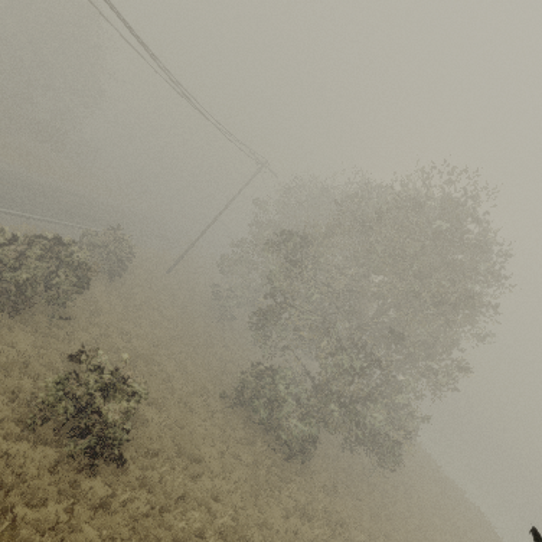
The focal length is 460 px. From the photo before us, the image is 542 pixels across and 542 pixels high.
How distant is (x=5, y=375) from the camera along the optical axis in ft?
46.9

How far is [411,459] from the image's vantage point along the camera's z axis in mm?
34017

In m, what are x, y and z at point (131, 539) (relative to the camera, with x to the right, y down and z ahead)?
(-3.52, 6.85, 11.22)

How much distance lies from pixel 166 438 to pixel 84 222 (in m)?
25.3

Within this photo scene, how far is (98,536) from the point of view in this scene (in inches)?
394

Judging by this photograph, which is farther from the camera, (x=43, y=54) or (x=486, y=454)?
(x=486, y=454)

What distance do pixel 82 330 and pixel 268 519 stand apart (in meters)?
11.0

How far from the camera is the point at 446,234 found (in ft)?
63.6

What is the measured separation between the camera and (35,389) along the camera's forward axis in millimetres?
14104

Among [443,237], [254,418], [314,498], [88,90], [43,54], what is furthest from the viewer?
[88,90]

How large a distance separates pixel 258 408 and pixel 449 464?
33867 mm

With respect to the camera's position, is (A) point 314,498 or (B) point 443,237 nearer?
(A) point 314,498

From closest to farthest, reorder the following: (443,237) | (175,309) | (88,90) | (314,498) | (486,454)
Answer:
(314,498) < (443,237) < (175,309) < (88,90) < (486,454)

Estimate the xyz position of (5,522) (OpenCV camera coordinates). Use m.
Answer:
(-5.57, 5.35, 9.63)

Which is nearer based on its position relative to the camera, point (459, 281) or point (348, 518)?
point (348, 518)

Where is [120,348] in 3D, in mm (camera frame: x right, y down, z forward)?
(-6438, 3495, 20417)

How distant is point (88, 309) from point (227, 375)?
25.9 feet

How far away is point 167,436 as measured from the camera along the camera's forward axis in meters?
15.3

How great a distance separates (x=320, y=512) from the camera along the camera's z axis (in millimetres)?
16768
